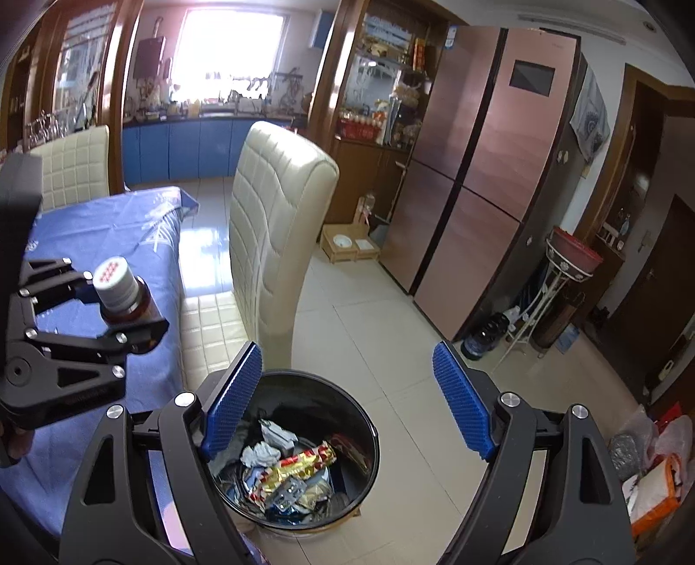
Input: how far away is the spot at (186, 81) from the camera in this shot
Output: 2.11 m
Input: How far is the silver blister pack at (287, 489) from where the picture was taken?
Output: 0.35 m
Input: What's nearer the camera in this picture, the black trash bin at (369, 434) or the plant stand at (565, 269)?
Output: the black trash bin
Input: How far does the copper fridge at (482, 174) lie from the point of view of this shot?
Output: 1.09 m
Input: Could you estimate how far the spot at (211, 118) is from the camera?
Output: 2.29 m
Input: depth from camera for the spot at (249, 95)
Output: 2.63 m
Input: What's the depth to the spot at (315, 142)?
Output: 1.78 m
